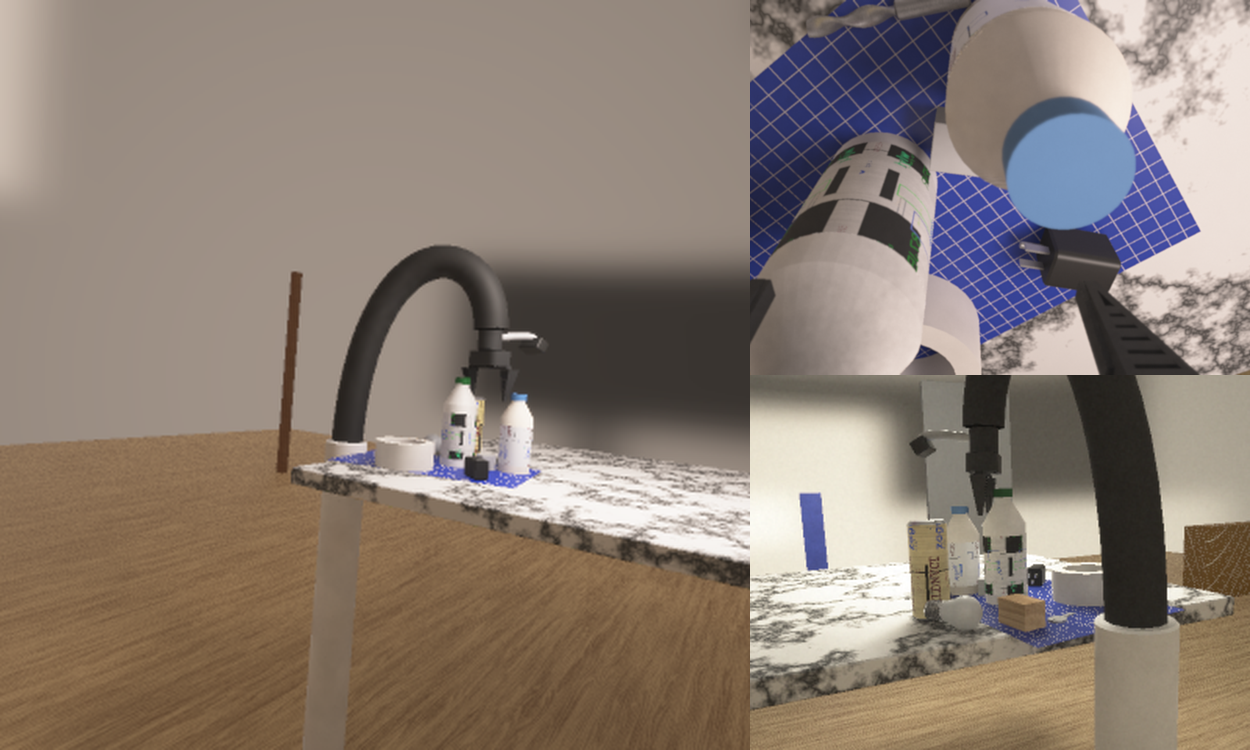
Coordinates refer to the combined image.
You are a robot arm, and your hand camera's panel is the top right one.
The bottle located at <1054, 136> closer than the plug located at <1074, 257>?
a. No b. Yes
b.
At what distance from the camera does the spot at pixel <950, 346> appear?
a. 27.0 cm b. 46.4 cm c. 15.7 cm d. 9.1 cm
a.
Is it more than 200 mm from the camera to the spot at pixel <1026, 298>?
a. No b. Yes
b.
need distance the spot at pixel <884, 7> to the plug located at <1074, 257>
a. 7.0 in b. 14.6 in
a.
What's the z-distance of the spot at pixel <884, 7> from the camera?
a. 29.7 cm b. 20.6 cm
b.
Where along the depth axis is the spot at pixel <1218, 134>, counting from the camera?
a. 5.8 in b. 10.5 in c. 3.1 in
b.
